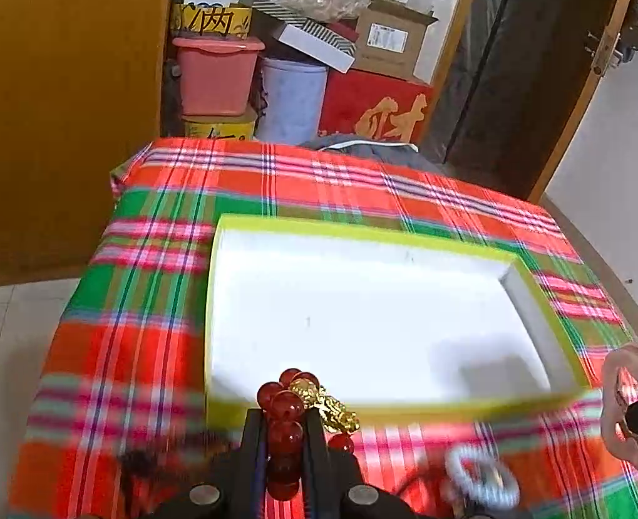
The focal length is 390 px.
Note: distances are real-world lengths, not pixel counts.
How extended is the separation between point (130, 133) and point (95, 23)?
238mm

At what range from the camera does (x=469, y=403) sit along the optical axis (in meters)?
0.197

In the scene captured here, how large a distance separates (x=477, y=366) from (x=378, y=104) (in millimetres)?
1093

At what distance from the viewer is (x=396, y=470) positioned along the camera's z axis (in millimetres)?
191

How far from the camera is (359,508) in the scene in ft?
0.213

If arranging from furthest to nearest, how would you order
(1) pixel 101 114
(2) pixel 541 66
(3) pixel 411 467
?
(2) pixel 541 66
(1) pixel 101 114
(3) pixel 411 467

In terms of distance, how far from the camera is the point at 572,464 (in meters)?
0.213

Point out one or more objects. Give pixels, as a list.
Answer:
- red bead bracelet (284, 432)

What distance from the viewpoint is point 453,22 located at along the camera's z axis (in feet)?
3.863

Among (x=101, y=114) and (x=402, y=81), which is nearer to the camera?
(x=101, y=114)

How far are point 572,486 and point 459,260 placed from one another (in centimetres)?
21.4

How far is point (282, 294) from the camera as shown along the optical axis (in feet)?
0.882

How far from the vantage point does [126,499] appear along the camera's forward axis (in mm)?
142

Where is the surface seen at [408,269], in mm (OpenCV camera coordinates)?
(77, 7, 325)

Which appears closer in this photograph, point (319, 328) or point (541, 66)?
point (319, 328)

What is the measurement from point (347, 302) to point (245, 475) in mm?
206

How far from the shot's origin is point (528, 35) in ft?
4.987

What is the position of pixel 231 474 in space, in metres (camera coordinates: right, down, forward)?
(-0.020, 0.049, 0.077)
